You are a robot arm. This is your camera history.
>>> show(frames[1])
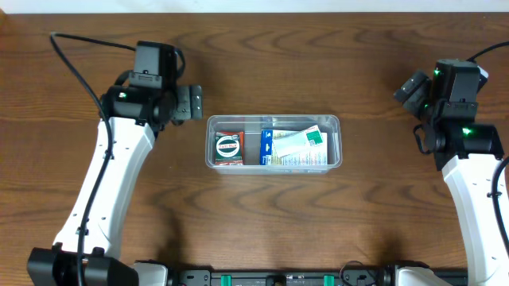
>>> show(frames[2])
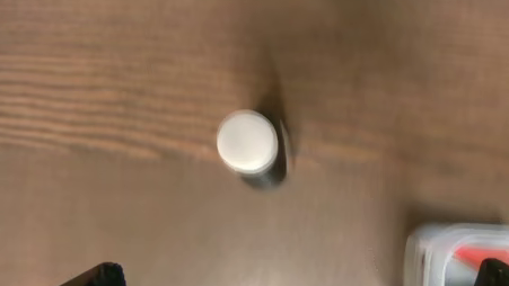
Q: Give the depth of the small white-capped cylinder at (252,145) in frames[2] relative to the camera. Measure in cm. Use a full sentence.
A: The range from the camera to the small white-capped cylinder at (252,145) in frames[2] is 18.3 centimetres.
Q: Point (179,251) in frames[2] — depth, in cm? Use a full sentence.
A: The image puts point (179,251) in frames[2] at a depth of 29.9 centimetres.
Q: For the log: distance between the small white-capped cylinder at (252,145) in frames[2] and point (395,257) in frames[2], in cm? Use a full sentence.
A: From the small white-capped cylinder at (252,145) in frames[2] to point (395,257) in frames[2] it is 16.5 centimetres.
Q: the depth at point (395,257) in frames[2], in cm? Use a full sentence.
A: The image puts point (395,257) in frames[2] at a depth of 27.0 centimetres.
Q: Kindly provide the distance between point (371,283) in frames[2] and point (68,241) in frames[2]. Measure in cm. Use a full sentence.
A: Point (371,283) in frames[2] and point (68,241) in frames[2] sit about 24.8 centimetres from each other.
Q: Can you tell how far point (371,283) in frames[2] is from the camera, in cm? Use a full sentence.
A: In camera coordinates, point (371,283) in frames[2] has a depth of 27.1 centimetres.
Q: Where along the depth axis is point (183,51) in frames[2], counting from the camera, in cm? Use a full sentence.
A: The range from the camera to point (183,51) in frames[2] is 31.7 centimetres.
